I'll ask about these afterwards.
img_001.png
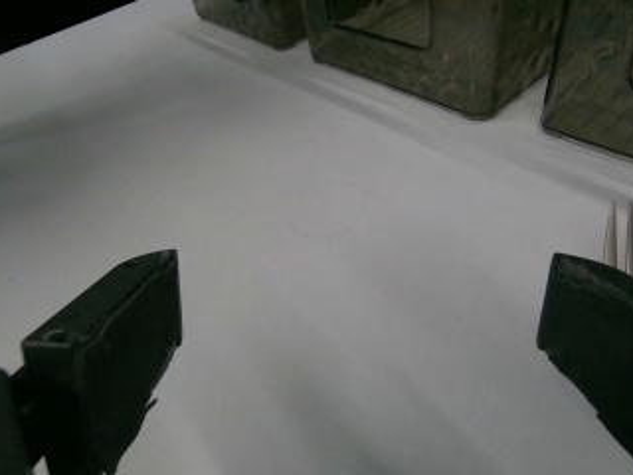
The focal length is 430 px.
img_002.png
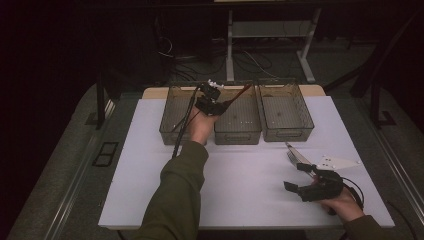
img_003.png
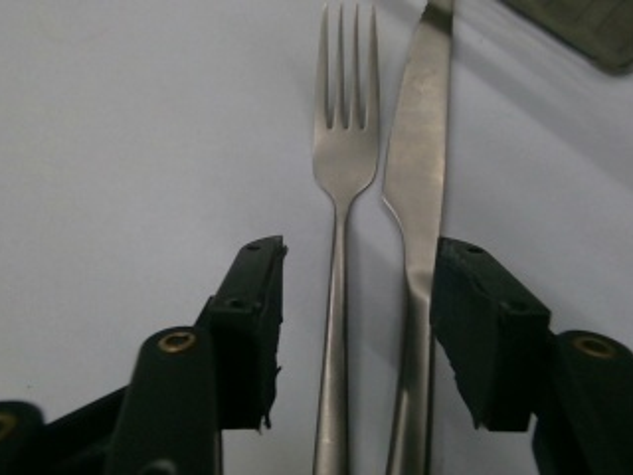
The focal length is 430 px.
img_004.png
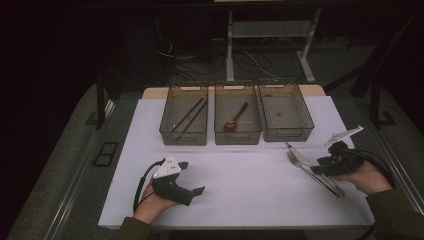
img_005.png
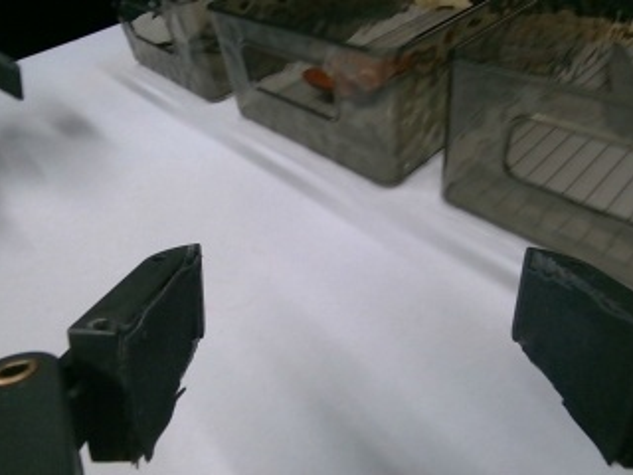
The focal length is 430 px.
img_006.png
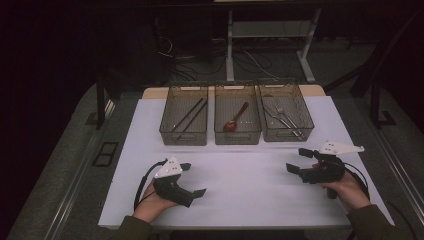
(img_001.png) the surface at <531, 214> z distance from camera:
17.5cm
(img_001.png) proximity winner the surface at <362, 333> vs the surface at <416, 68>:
the surface at <362, 333>
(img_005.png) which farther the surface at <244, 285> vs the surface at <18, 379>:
the surface at <244, 285>
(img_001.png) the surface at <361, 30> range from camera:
25.7cm
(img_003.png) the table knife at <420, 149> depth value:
14.9cm
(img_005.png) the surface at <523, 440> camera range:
13.6cm
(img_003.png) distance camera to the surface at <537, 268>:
13.6cm
